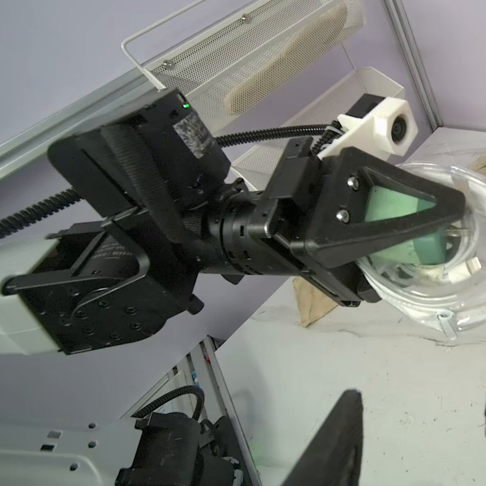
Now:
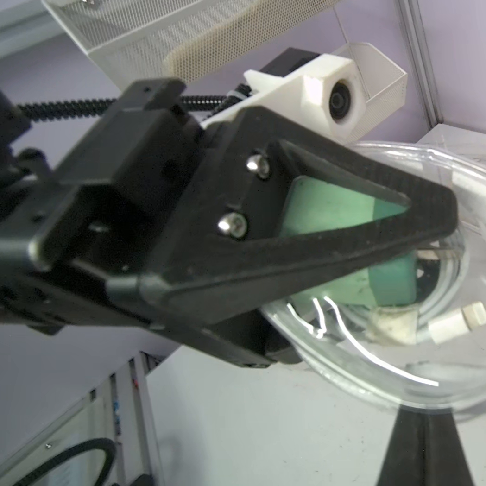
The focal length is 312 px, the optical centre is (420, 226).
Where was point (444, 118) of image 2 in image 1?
[444, 122]
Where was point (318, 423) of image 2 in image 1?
[353, 366]
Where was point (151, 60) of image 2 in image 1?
[217, 101]
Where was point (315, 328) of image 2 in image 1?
moved
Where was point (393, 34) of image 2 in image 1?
[392, 56]
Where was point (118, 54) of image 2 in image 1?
[197, 99]
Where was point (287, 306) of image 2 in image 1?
moved
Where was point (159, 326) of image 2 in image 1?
moved
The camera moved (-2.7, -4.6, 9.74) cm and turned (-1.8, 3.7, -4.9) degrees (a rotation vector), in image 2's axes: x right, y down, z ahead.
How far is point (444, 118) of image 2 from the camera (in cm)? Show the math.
In image 1: (444, 122)
Lens distortion: small, but non-square pixels can throw off triangulation
Estimated depth ≈ 77.3 cm
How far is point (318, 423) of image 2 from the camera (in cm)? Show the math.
In image 1: (353, 366)
Lens distortion: small, but non-square pixels can throw off triangulation
Estimated depth ≈ 36.5 cm
